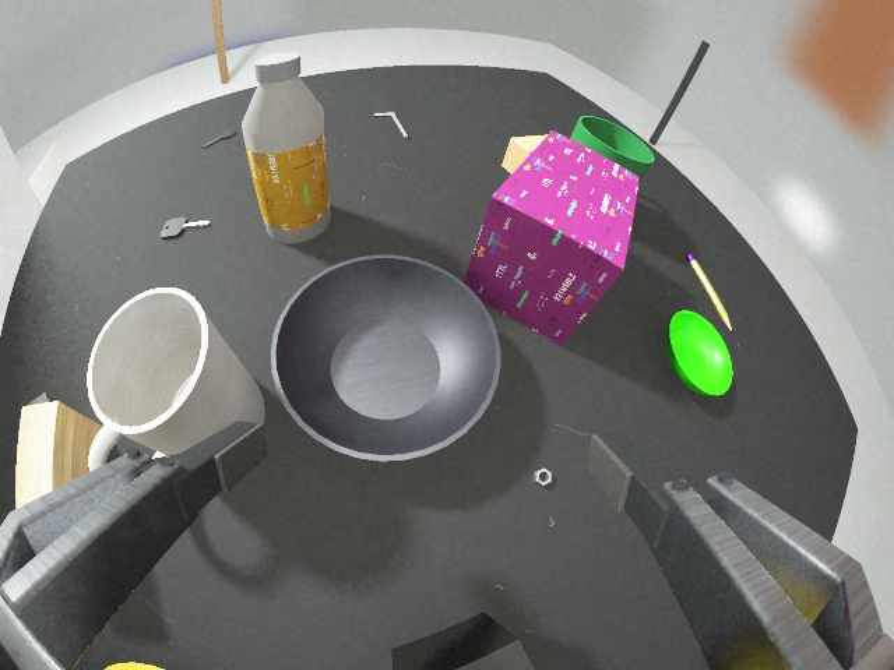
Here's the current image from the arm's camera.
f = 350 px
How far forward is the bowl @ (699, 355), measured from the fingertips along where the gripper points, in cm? Approx. 17.8 cm.
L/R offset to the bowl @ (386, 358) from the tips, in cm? Best guess: 3.4 cm left.
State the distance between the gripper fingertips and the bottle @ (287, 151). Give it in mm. Estimated at 204 mm.
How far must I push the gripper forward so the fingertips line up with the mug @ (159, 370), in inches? It's 2.2 in.
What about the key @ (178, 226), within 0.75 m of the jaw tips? yep
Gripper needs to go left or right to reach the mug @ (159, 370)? Left for the mug @ (159, 370).
